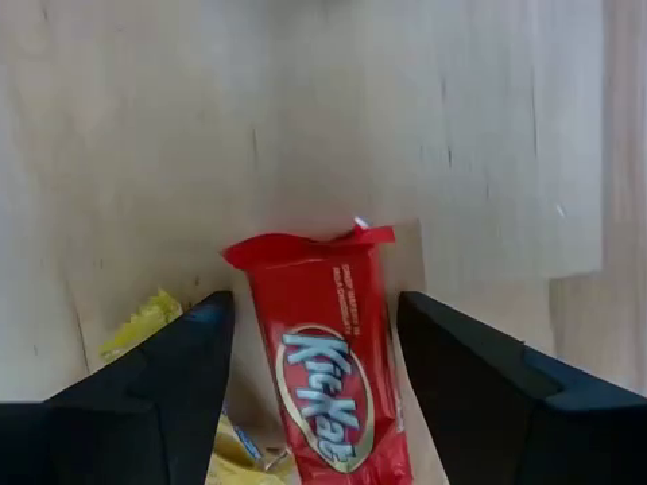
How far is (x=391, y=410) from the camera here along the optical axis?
0.332 ft

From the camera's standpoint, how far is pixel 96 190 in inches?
3.80

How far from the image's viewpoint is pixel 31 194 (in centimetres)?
9.5

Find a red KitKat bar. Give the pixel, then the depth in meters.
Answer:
(320, 353), 0.093 meters

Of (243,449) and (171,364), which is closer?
(171,364)

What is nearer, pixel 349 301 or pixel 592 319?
pixel 349 301

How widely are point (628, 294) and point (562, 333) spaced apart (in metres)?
0.018

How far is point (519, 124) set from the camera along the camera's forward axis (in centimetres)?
10.0

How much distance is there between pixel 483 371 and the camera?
0.245ft

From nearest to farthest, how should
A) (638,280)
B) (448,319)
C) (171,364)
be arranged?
(171,364), (448,319), (638,280)

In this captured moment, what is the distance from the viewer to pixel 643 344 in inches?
4.52

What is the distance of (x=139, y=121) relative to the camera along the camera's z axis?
0.094 m

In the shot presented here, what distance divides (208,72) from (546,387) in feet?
0.281

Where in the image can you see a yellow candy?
(147, 328)

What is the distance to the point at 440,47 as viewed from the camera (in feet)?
0.314

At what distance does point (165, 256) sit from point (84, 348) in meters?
0.033

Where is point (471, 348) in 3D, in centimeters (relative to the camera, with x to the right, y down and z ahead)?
(2.6, 1.9, 7.9)

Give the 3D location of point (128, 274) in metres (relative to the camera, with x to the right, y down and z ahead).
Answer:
(-0.047, 0.008, 0.101)

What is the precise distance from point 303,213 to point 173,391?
5.2cm
